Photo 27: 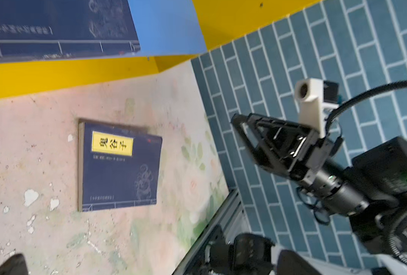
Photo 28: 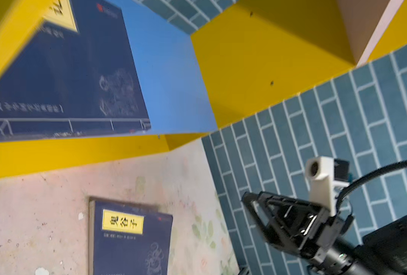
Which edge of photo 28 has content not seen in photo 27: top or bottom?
top

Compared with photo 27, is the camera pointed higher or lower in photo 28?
higher

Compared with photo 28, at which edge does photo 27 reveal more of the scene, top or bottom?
bottom

